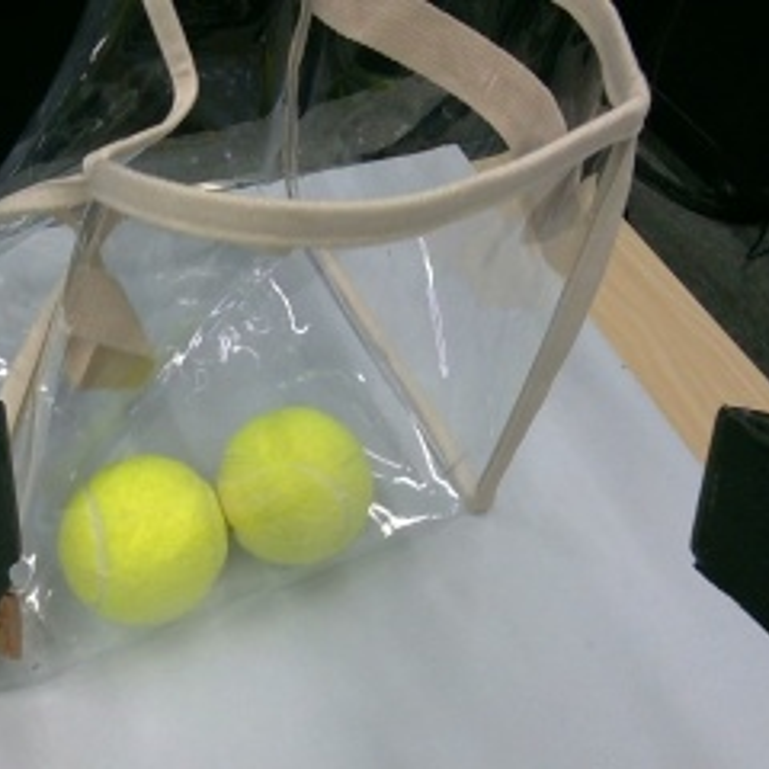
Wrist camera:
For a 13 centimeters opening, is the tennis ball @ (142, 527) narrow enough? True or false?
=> true
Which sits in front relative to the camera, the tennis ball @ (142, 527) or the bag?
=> the bag
